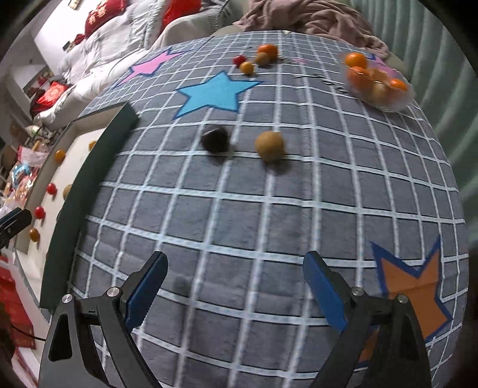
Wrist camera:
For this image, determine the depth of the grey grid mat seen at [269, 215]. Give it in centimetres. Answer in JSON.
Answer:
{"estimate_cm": 13.4}
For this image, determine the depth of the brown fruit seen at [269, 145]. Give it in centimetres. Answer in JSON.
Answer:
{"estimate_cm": 13.8}
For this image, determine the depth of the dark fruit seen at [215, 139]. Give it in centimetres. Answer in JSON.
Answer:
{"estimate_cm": 15.4}
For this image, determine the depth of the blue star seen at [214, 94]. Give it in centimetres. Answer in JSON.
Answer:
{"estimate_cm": 21.5}
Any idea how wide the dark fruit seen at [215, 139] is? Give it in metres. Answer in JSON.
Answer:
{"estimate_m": 0.027}
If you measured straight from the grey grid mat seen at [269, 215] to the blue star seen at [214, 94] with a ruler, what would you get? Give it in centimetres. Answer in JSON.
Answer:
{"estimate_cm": 18.4}
